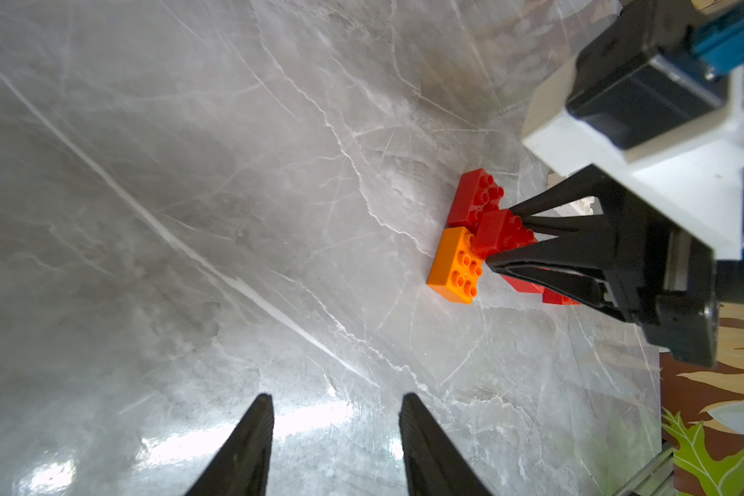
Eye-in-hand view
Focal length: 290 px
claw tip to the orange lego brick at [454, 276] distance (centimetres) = 14.8
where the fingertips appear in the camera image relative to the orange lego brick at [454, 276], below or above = below
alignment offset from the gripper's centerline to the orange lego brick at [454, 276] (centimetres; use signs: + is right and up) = 8.8, -2.2
